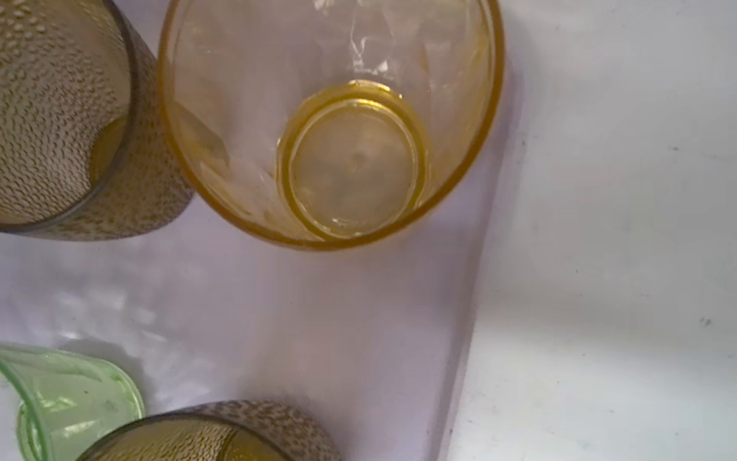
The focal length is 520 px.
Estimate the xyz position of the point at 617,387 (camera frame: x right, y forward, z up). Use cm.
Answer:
(9.6, 20.4, -5.8)

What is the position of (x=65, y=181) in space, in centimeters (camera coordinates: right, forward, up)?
(-12.2, 20.6, 1.8)

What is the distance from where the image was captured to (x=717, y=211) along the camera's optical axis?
0.213 metres

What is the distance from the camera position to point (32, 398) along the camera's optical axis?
13.7cm

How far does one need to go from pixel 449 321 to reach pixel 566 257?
2.01 inches

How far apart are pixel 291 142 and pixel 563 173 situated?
4.27 inches

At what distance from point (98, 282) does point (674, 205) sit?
0.774 ft

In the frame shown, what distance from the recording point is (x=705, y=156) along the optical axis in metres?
0.216

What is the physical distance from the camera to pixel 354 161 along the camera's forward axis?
0.219m

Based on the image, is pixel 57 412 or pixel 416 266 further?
pixel 416 266

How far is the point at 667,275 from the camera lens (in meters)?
0.210

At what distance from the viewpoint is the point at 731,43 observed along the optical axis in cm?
22.2

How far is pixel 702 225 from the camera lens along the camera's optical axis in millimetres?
212

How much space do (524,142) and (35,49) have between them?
181 mm

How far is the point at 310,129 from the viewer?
22.1 centimetres

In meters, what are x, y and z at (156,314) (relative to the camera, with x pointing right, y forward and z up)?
(-0.091, 0.214, -0.034)

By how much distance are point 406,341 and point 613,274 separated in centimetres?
8.3

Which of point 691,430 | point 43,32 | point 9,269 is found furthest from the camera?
point 9,269

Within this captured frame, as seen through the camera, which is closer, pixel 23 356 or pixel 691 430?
pixel 23 356

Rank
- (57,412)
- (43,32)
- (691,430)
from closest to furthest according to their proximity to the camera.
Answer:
1. (57,412)
2. (43,32)
3. (691,430)

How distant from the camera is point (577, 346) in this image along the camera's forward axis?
207 millimetres

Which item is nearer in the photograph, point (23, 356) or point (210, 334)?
point (23, 356)

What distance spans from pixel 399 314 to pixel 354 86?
0.088 m
